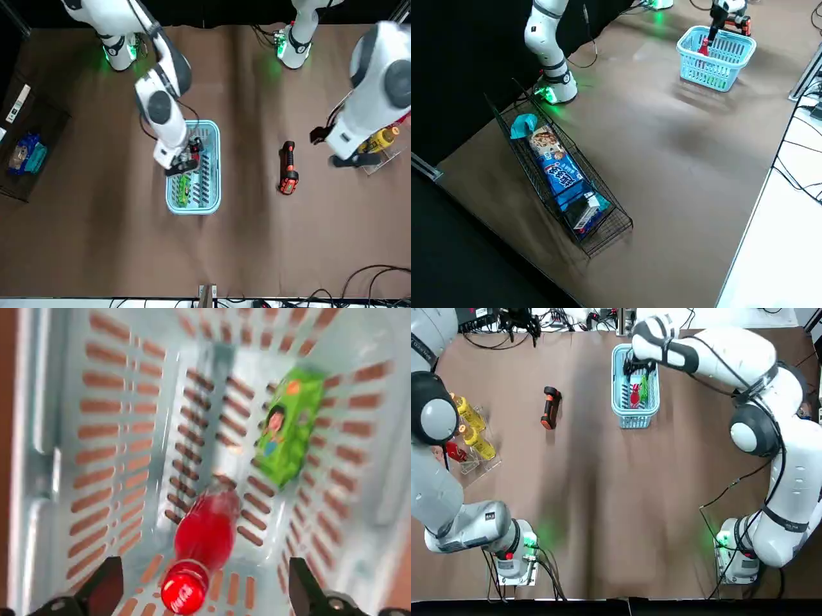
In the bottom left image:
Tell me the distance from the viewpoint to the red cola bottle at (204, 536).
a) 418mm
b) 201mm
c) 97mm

b)

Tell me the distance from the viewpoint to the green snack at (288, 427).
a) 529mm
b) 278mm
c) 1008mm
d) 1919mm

b)

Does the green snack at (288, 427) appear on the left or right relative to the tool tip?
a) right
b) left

a)

